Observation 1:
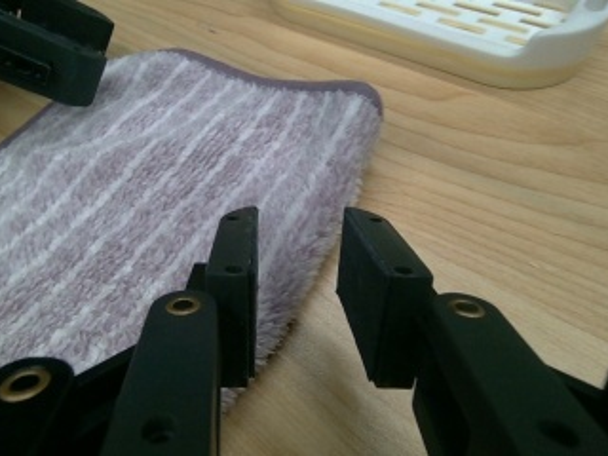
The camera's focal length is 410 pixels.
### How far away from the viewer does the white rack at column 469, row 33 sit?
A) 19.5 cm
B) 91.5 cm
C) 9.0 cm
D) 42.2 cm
A

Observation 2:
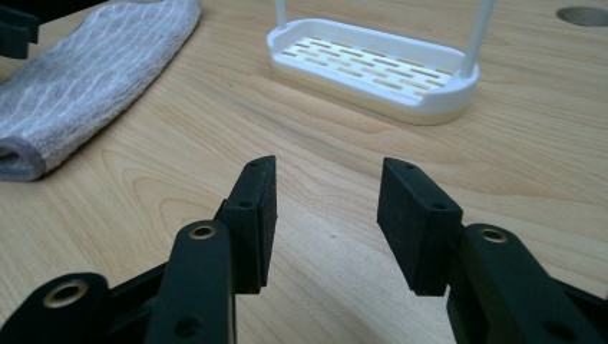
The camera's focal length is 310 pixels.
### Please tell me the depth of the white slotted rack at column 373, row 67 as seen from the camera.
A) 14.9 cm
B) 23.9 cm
B

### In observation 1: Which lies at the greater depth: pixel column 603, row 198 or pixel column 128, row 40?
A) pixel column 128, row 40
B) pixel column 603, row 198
A

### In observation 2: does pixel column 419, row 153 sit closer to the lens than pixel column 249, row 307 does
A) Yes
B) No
B

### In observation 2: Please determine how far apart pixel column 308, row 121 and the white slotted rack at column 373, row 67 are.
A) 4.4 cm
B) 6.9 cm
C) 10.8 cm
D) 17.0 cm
B

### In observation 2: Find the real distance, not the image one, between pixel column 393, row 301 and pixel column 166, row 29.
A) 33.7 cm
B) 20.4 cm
A

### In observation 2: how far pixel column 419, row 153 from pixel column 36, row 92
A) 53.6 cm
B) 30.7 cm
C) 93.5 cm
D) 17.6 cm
B

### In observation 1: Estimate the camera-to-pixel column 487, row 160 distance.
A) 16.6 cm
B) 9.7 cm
A

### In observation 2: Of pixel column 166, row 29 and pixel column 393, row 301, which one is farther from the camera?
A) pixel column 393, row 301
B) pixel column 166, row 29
B

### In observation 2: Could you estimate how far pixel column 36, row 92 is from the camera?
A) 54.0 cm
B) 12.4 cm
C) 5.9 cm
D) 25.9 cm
D

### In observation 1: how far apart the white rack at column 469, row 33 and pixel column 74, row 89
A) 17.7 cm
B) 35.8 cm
A

